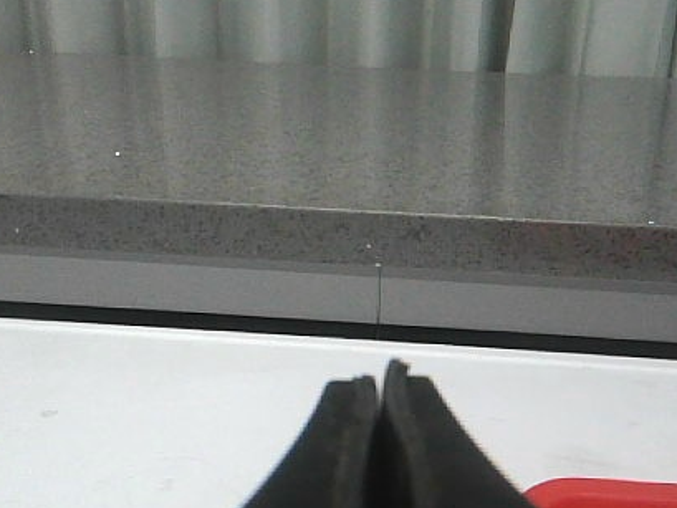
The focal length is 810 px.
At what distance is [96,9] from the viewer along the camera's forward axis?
1.163 meters

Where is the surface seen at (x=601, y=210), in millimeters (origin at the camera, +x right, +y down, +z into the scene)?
(178, -29, 541)

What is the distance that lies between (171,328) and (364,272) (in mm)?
150

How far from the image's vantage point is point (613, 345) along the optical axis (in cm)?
56.5

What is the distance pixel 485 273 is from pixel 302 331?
0.141 metres

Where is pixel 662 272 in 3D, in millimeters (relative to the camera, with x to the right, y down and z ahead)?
(213, 12, 524)

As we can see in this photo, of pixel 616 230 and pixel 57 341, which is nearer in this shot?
pixel 616 230

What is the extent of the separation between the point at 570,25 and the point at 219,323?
2.462ft

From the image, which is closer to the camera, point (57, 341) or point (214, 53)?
point (57, 341)

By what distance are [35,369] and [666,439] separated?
1.290 feet

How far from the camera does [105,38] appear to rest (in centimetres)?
118.0

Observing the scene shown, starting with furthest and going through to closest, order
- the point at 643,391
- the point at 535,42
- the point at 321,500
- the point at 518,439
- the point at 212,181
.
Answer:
the point at 535,42 > the point at 212,181 > the point at 643,391 > the point at 518,439 > the point at 321,500

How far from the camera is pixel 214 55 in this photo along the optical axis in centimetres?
117.6

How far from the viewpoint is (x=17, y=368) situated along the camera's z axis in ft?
1.775

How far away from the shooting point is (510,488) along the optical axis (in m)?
0.086

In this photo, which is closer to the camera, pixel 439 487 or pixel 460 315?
pixel 439 487

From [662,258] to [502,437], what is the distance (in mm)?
164

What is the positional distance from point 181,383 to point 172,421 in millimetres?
43

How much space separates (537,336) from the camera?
57.2cm

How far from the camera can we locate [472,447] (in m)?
0.096

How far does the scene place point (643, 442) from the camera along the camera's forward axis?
1.522 feet

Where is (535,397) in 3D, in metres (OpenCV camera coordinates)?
(0.124, 0.091, 0.507)

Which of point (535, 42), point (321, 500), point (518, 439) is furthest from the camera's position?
point (535, 42)
